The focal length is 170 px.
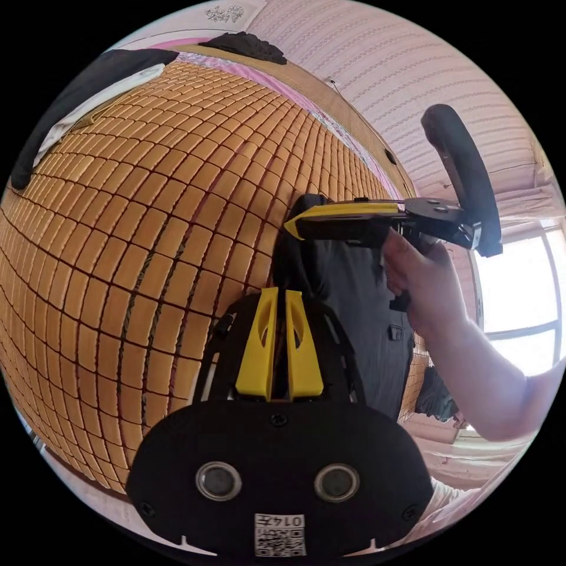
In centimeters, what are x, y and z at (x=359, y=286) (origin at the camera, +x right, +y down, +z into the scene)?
(14.0, -0.2, 29.9)

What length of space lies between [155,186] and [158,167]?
0.093 ft

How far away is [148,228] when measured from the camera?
0.122 meters

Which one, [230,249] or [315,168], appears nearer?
[230,249]

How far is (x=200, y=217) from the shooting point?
153 mm

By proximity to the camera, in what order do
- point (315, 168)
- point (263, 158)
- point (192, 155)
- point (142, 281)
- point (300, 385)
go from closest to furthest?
point (300, 385), point (142, 281), point (192, 155), point (263, 158), point (315, 168)

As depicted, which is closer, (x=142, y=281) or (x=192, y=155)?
(x=142, y=281)

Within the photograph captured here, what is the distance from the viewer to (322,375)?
0.066 meters

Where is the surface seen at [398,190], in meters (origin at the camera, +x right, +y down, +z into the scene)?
(0.623, -0.538, 0.700)

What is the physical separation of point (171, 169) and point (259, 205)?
0.120 metres

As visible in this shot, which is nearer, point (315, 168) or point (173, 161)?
point (173, 161)

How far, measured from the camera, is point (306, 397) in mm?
59

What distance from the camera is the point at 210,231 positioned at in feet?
0.519

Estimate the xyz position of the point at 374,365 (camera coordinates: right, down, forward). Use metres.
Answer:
(0.189, 0.169, 0.306)

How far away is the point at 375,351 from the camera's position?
31.3 centimetres

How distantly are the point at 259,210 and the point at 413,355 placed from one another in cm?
68.7

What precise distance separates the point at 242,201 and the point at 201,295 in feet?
0.399

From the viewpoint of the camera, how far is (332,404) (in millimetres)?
49

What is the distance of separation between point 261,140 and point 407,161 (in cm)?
187.8

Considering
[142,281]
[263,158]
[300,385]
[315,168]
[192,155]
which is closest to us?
[300,385]

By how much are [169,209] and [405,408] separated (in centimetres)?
87.1

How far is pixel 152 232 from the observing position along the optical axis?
0.124m

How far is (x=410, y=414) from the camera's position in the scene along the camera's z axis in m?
0.503
